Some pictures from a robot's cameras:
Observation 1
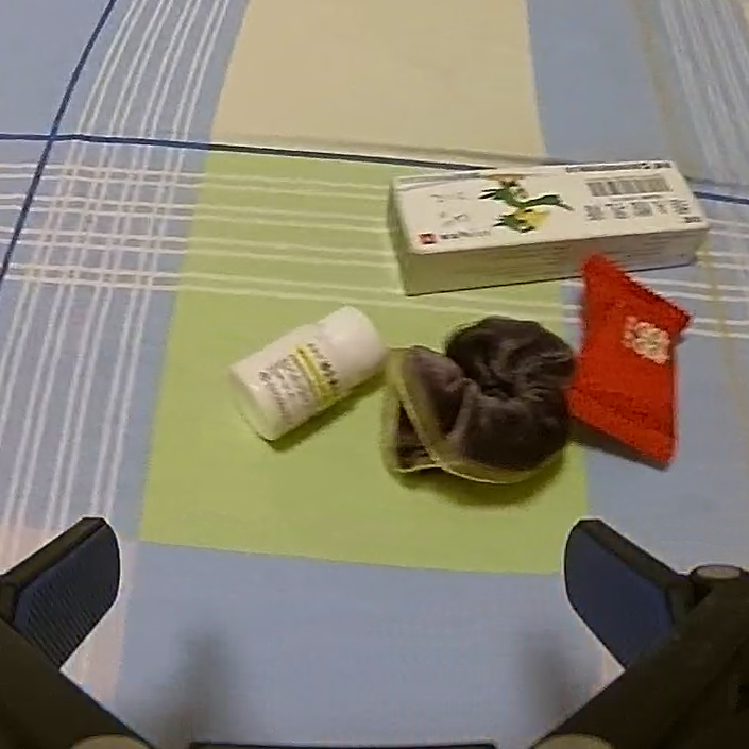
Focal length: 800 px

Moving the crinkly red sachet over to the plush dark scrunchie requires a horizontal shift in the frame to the left.
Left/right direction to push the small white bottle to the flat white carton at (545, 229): right.
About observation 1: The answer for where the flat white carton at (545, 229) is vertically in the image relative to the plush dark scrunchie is up.
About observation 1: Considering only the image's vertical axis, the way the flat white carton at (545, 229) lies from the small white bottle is up.
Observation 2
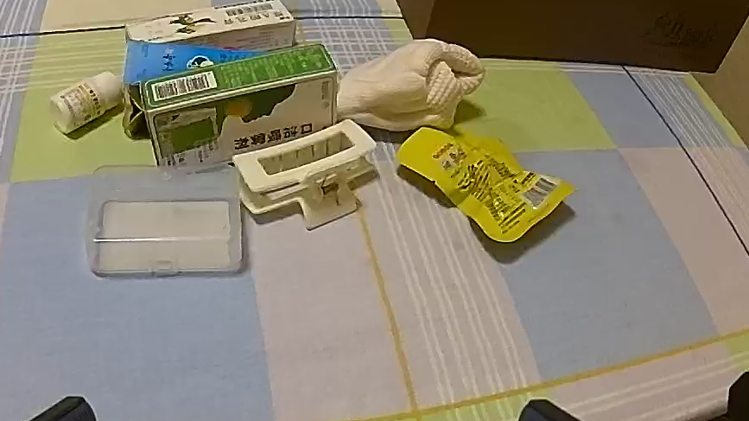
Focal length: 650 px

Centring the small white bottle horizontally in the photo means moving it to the right.
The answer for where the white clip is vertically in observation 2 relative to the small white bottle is down.
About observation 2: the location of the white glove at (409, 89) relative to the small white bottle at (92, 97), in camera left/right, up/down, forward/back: 20.7cm to the right, 0.1cm up and 0.4cm back
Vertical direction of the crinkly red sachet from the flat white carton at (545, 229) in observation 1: down
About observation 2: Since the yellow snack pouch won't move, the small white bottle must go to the right in the image to meet it.
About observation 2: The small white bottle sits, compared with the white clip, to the left in the photo.
